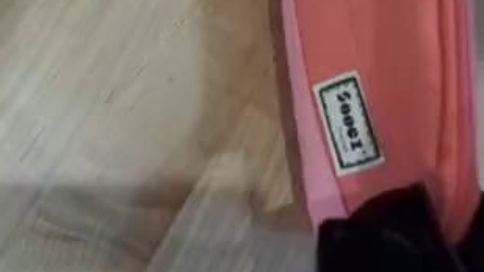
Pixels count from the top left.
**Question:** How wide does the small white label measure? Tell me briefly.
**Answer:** Just about 0.6 inches.

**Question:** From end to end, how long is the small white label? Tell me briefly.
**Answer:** It comes to about 1.3 inches.

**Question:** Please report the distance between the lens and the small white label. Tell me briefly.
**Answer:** Somewhere near 7.9 inches.

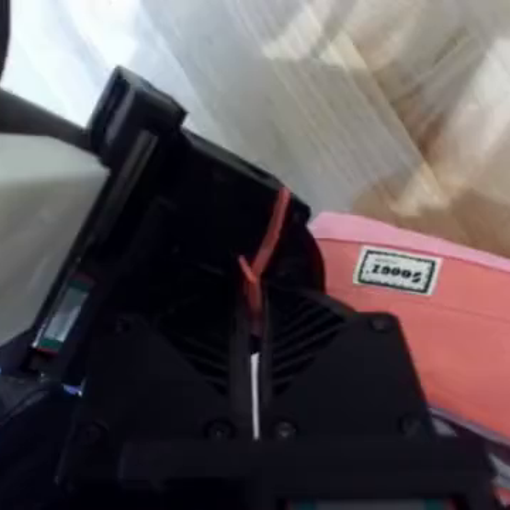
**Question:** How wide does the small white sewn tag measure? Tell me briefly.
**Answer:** Just about 0.7 inches.

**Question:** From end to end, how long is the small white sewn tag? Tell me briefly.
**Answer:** It comes to about 1.4 inches.

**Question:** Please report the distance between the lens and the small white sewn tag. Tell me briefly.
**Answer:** Somewhere near 9.2 inches.

